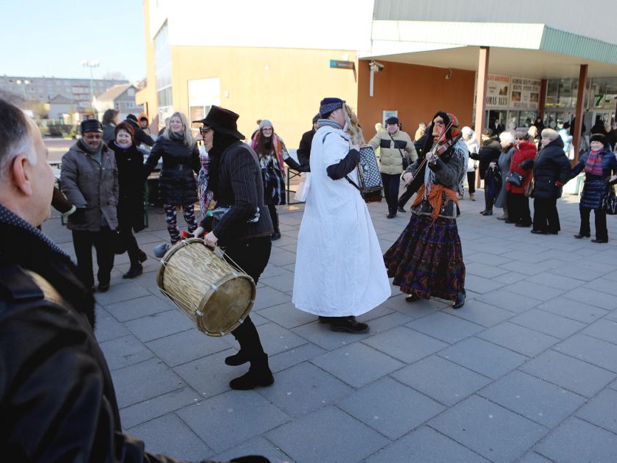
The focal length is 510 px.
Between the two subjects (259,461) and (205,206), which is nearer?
(259,461)

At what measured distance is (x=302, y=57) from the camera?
15649 mm

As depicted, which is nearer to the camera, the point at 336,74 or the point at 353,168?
the point at 353,168

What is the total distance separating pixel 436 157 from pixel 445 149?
12cm

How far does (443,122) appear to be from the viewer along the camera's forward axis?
4.82 meters

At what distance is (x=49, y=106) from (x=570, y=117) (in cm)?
2204

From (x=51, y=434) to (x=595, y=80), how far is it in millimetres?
23771

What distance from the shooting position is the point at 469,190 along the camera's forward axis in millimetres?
12270

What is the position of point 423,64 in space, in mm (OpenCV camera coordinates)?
(3503, -5093, 15701)

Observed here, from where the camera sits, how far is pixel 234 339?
14.4ft

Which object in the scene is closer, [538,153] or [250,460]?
[250,460]

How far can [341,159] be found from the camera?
4.09m

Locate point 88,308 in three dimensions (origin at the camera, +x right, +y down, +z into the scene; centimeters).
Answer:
(-51, 18, 120)

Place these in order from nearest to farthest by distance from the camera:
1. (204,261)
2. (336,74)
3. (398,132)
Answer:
(204,261) < (398,132) < (336,74)

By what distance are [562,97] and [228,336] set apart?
2080cm

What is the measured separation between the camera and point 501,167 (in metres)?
9.94

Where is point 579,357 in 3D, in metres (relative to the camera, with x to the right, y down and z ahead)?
(2.18, 1.01, 4.12)

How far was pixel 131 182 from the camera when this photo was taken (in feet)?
21.4

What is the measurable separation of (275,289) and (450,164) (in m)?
2.33

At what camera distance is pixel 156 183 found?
1013cm

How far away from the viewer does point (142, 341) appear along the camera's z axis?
436 centimetres

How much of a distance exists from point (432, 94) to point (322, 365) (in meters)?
14.0

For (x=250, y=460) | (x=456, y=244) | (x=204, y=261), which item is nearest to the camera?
(x=250, y=460)
